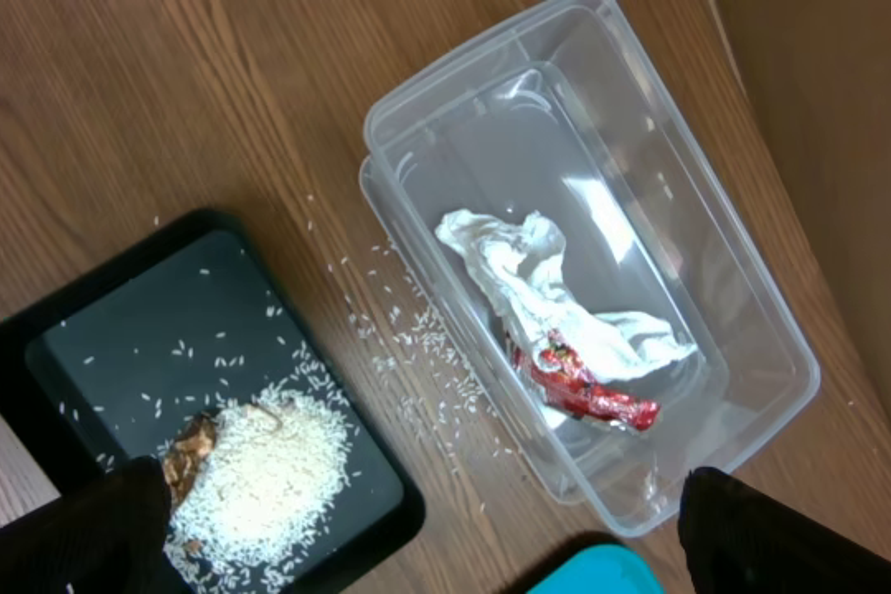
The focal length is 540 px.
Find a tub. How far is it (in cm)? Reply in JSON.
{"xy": [723, 264], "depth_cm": 38.2}
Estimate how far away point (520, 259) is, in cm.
38.0
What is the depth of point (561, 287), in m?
0.397
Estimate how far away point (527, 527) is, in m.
0.434
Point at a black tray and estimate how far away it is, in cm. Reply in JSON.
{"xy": [113, 355], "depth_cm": 37.5}
